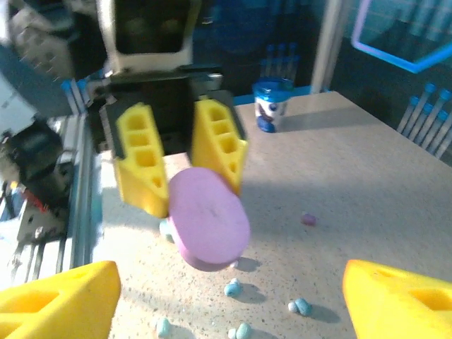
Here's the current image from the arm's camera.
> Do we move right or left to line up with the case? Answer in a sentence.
The answer is left.
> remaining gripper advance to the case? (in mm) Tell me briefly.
Looks like 53 millimeters.
